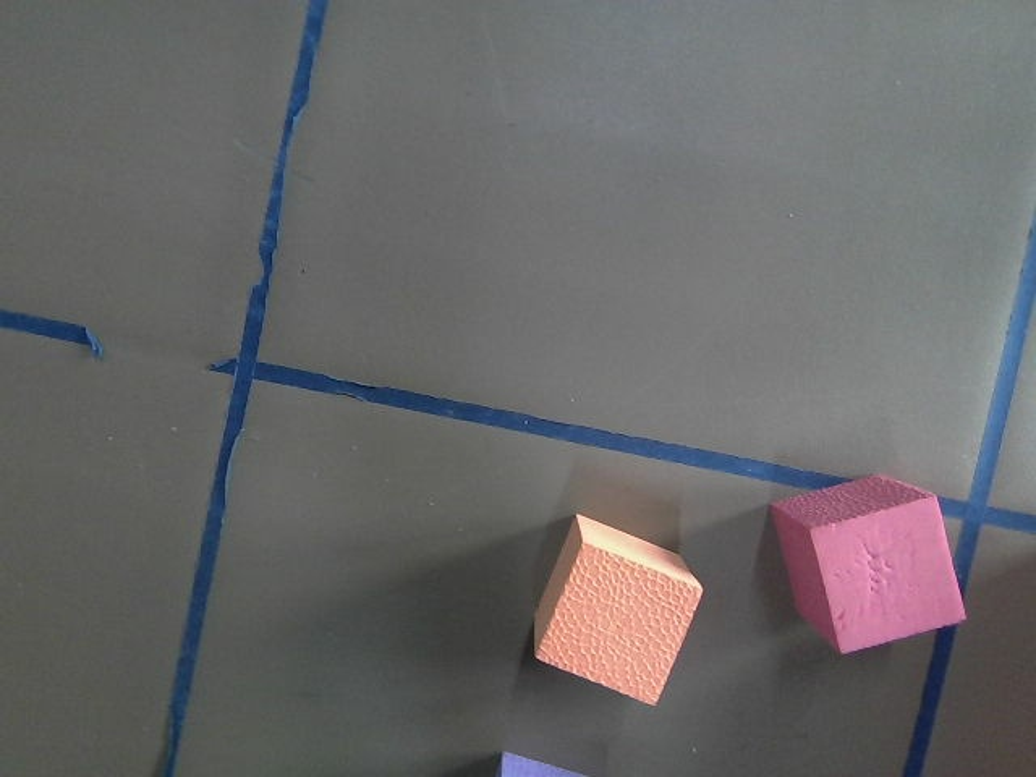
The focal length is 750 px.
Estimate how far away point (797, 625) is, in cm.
40.3
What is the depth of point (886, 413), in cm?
39.8
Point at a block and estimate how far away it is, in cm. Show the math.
Position in the image: (865, 549)
Opposite edges: (848, 483), (890, 639)
Span in pixels = sqrt((890 - 848)^2 + (639 - 483)^2) = 162 px
Physical span: about 7.8 cm
Depth = focal length * physical span / span in pixels = 750 * 7.8 / 162 = 36.1 cm
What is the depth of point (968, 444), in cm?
39.8
